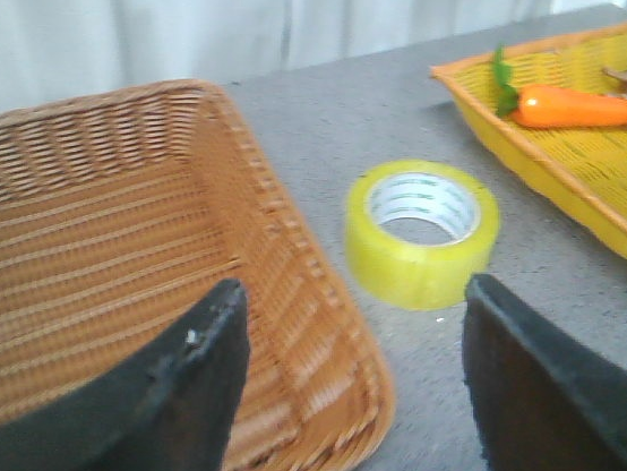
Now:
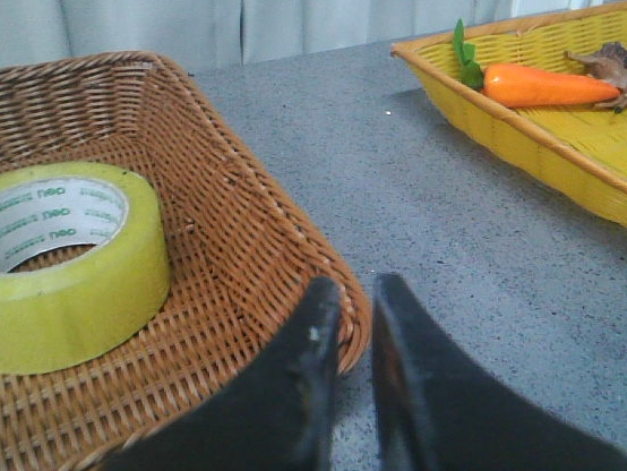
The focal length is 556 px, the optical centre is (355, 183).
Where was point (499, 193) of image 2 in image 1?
[527, 223]
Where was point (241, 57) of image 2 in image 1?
[285, 62]
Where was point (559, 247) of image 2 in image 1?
[580, 286]
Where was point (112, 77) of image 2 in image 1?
[168, 104]
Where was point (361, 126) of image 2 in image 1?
[397, 144]
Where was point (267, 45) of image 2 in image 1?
[308, 53]
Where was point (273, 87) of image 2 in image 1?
[313, 98]
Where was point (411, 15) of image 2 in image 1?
[450, 15]
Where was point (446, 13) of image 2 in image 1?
[486, 12]
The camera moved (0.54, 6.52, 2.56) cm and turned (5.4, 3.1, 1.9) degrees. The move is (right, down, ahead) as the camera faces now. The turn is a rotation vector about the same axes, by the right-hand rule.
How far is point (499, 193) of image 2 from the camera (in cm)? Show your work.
Match in image 1: (527, 223)
Lens distortion: small
With the camera's turn undone = (527, 223) rotated by (-5.4, -3.1, -1.9) degrees = (498, 270)
Disparity in y = 270 - 193 = 77 px
Pixels from centre = 270 - 183 = 87 px
Depth = (focal length * move down - pixels from centre * move ahead) / disparity = (556 * 6.52 - 87 * 2.56) / 77 = (3625.12 - 222.72) / 77 = 3402.4 / 77 = 44.2 cm
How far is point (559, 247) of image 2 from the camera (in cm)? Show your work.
Match in image 1: (580, 286)
Lens distortion: small
With the camera's turn undone = (580, 286) rotated by (-5.4, -3.1, -1.9) degrees = (554, 332)
Disparity in y = 332 - 247 = 85 px
Pixels from centre = 332 - 183 = 149 px
Depth = (focal length * move down - pixels from centre * move ahead) / disparity = (556 * 6.52 - 149 * 2.56) / 85 = (3625.12 - 381.44) / 85 = 3243.68 / 85 = 38.2 cm
